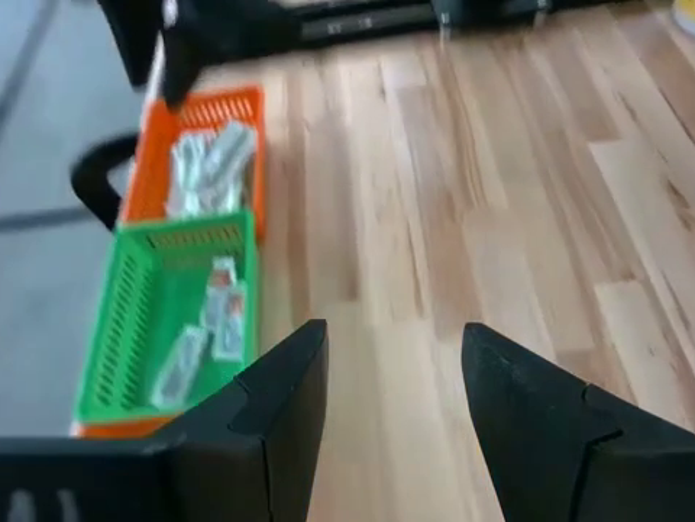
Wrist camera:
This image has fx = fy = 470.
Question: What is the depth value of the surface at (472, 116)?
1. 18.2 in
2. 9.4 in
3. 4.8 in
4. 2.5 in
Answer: 1.

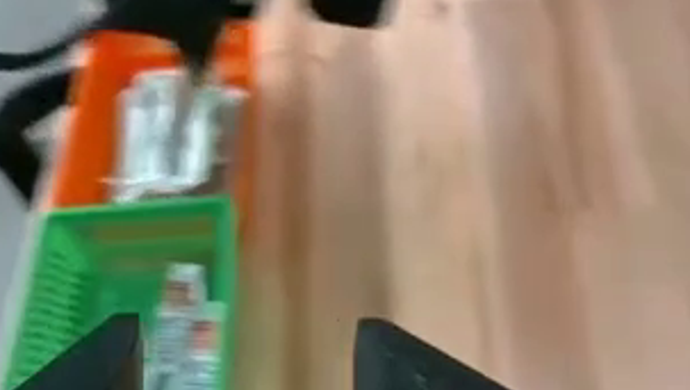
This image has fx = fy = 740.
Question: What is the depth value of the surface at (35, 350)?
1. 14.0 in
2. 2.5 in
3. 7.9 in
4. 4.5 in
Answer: 1.

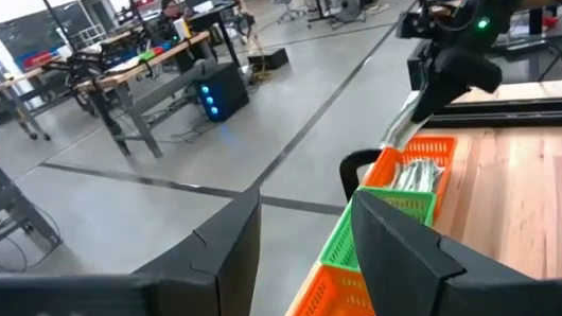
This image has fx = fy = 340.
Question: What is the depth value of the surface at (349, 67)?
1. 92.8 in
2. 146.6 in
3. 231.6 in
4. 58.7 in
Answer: 2.

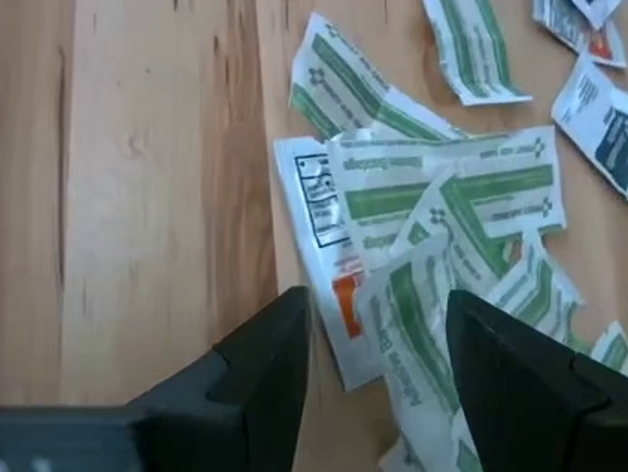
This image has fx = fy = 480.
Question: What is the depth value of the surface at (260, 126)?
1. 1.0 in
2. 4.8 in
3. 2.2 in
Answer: 2.

